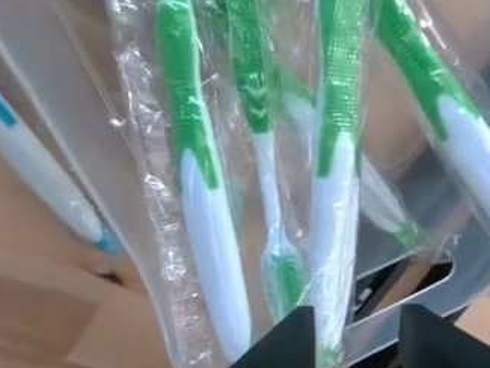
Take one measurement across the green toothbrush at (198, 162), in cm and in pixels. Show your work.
Actual span ~ 1.1 cm
Opposite edges: (176, 167), (219, 159)
Apparent span = sqrt((219 - 176)**2 + (167 - 159)**2) = 44 px
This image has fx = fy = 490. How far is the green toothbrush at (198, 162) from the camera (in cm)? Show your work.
Distance from the camera = focal length * actual span / apparent span = 490 * 1.1 / 44 = 12.2 cm
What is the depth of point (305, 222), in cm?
13.8
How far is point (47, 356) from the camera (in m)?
0.205
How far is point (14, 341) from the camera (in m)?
0.195
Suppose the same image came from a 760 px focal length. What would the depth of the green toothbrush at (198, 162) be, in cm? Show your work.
Distance from the camera = focal length * actual span / apparent span = 760 * 1.1 / 44 = 19.0 cm
